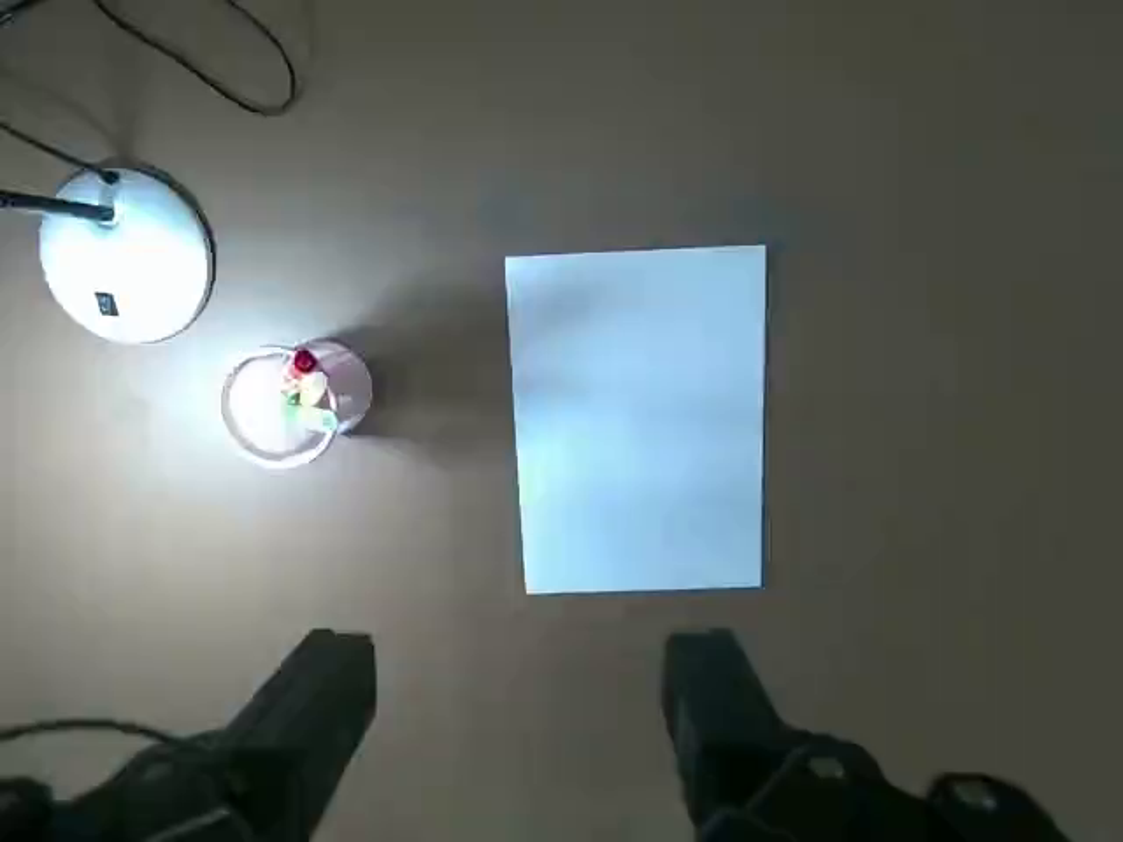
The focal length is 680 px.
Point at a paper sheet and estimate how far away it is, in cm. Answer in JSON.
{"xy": [637, 418], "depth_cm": 57.8}
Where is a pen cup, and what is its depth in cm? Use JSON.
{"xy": [293, 404], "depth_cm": 51.0}
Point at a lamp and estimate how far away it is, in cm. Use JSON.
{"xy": [121, 255], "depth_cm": 53.1}
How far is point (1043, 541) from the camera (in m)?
0.595
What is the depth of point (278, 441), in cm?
50.9
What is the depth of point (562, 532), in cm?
60.1
